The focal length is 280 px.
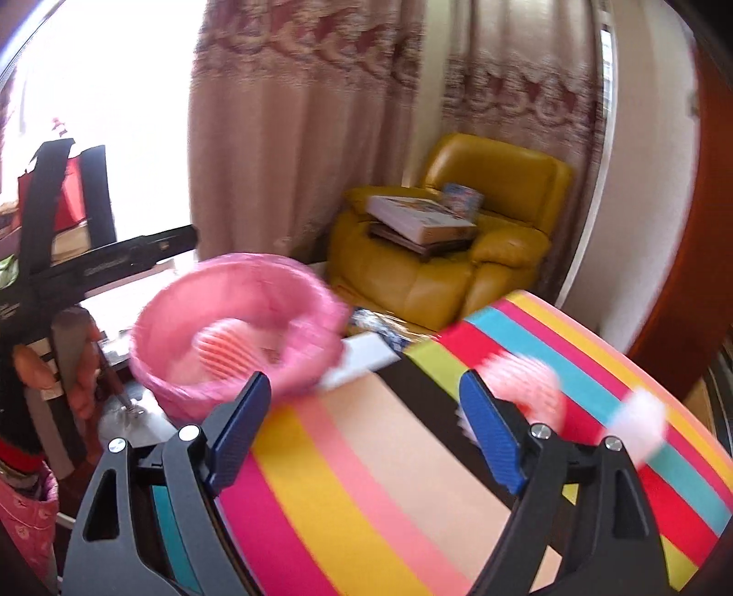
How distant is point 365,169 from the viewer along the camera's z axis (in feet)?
4.607

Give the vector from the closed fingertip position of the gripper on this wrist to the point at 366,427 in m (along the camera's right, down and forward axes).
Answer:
(-0.001, 0.067, 0.089)

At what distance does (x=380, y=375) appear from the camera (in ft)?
0.884

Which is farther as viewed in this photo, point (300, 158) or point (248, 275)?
point (300, 158)

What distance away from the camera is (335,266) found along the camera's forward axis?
130.9cm

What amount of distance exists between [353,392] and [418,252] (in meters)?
0.816

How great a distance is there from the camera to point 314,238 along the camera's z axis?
4.577 ft

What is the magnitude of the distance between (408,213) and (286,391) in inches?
36.22

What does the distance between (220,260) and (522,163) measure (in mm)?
1445

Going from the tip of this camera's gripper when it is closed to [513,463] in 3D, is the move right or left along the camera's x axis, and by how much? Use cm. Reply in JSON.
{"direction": "right", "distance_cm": 4.1}

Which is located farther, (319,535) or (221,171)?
(221,171)

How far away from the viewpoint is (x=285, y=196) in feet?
3.607

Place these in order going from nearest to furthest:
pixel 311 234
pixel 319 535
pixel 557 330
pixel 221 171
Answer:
pixel 319 535
pixel 557 330
pixel 221 171
pixel 311 234

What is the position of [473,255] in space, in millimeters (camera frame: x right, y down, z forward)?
(373, -161, 932)

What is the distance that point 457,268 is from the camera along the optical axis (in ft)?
3.132

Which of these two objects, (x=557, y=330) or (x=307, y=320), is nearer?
(x=307, y=320)

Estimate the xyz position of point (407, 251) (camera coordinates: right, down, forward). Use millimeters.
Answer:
(156, -186, 1042)

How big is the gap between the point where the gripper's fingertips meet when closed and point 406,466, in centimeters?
11.1

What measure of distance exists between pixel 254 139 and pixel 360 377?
975mm

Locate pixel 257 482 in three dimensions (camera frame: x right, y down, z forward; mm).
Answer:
(-80, 132, 165)

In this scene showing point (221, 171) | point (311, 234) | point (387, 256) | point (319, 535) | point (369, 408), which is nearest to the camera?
point (319, 535)

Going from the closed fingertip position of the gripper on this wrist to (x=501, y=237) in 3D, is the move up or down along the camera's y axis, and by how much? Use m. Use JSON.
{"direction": "up", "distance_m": 0.260}

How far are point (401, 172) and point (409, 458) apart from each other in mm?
1549

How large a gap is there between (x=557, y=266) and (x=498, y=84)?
120.4cm

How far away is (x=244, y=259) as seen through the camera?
0.365 m

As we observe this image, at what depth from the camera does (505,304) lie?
39.9 cm

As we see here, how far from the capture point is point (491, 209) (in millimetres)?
1317
